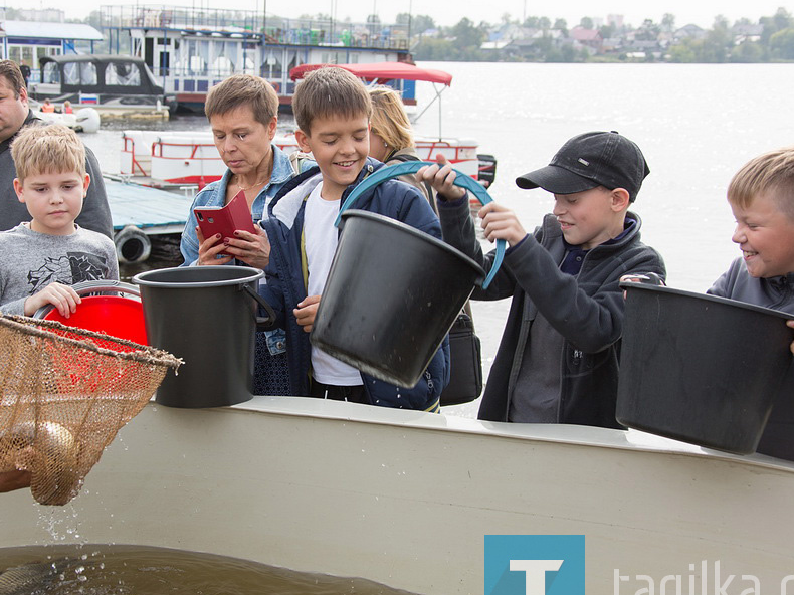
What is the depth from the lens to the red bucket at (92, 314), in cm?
270.1
